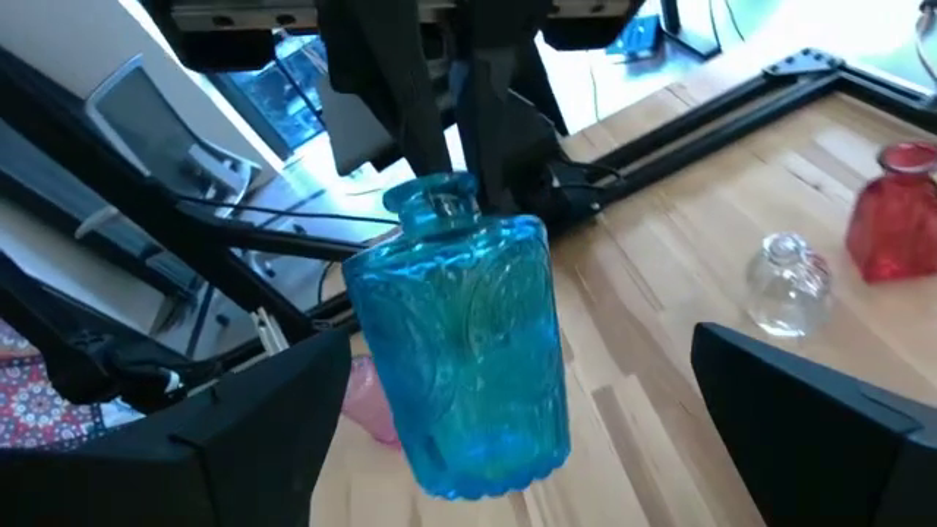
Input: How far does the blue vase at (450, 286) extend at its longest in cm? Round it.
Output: roughly 10cm
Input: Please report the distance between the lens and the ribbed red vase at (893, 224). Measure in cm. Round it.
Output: roughly 36cm
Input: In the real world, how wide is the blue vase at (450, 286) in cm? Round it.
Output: roughly 6cm
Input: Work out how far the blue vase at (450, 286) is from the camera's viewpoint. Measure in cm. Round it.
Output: roughly 13cm
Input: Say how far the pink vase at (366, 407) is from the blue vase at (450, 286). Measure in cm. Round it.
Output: roughly 36cm
